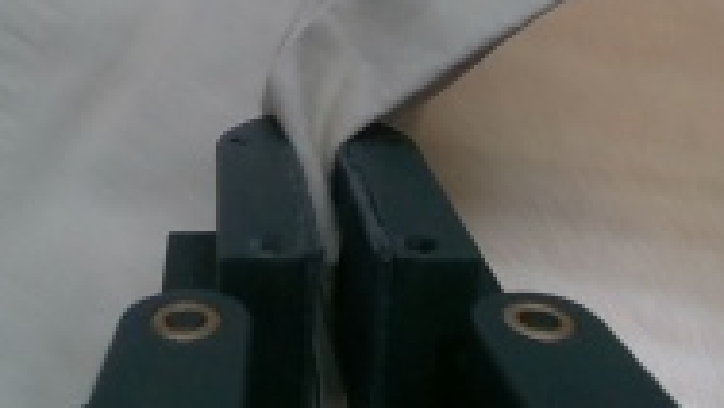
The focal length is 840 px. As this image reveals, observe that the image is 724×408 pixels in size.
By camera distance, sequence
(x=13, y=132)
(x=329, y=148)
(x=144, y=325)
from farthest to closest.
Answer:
(x=13, y=132) → (x=329, y=148) → (x=144, y=325)

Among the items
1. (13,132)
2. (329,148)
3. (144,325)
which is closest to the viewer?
(144,325)

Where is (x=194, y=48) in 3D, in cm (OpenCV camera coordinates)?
(-3.0, -2.8, 14.6)

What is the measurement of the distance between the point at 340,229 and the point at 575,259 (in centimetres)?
5.5

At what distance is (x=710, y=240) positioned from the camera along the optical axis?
0.459 ft

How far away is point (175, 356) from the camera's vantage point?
6.7cm

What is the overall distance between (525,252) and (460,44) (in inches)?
1.55

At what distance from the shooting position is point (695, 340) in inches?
5.23

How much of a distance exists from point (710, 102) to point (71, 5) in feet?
0.373

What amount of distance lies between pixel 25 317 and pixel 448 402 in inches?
2.86

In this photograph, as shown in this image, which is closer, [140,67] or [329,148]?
[329,148]

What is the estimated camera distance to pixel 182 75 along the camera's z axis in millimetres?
144

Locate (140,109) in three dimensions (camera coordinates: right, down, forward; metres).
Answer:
(-0.038, -0.016, 0.140)

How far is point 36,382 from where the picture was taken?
0.120 metres

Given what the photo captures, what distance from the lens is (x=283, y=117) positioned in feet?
0.380

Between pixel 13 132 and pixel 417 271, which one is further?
pixel 13 132

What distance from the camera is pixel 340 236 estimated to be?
0.095 metres

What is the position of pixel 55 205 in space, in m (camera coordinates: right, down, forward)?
(-0.050, 0.000, 0.132)

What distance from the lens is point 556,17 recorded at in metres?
0.155

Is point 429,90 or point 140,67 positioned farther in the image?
point 140,67

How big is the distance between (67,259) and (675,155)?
3.93 inches

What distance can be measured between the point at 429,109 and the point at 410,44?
0.099 feet

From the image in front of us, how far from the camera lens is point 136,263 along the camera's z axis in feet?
0.424
